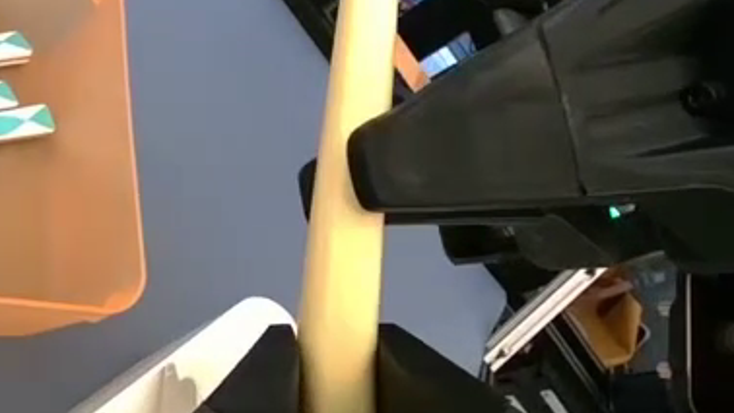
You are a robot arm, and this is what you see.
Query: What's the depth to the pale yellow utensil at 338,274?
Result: 104 millimeters
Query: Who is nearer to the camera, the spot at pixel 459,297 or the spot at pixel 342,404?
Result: the spot at pixel 342,404
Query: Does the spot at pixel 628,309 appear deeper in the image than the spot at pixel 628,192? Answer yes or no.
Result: yes
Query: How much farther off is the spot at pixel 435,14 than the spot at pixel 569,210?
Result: 813 millimeters
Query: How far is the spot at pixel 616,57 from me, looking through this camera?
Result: 111 millimeters
